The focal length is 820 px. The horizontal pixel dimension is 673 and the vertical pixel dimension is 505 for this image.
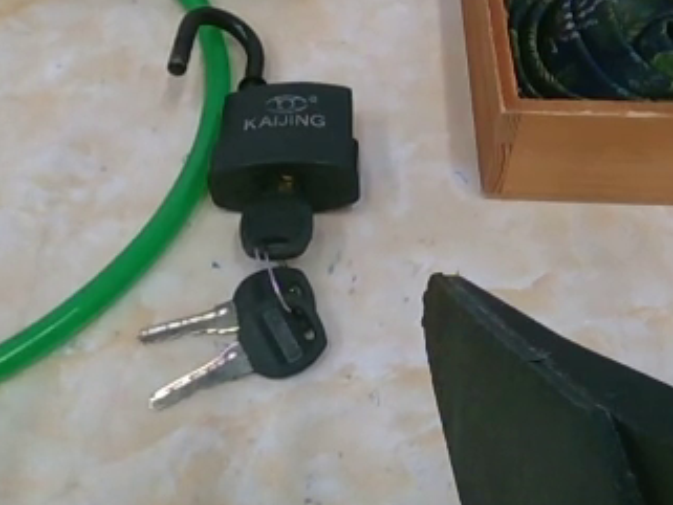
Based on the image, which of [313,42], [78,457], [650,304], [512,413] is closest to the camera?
[512,413]

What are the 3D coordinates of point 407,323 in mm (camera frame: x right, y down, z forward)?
(24, 24, 295)

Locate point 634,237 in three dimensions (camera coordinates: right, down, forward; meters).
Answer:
(0.108, -0.006, 0.317)

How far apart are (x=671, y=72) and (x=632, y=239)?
0.209 feet

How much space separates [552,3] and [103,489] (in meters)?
0.238

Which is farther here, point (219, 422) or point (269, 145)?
point (269, 145)

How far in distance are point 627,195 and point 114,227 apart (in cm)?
19.6

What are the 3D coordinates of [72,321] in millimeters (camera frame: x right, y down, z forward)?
(-93, 25, 285)

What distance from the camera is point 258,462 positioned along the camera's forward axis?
266 millimetres

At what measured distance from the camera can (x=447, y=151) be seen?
1.114ft

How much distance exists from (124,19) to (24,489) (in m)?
0.229

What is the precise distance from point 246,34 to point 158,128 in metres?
0.059

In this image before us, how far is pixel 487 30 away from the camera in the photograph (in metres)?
0.315

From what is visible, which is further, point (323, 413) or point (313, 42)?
point (313, 42)

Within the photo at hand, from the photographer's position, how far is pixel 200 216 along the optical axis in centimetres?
32.0

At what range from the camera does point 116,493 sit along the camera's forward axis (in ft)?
0.850

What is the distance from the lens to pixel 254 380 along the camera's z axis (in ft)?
0.923

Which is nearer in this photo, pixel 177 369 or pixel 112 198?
pixel 177 369

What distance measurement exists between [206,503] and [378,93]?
0.188m

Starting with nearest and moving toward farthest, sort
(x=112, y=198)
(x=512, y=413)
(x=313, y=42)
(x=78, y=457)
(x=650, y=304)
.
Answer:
(x=512, y=413)
(x=78, y=457)
(x=650, y=304)
(x=112, y=198)
(x=313, y=42)

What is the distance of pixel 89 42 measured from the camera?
1.238ft

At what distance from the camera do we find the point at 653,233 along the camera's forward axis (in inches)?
12.53

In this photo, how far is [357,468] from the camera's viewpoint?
0.266 metres
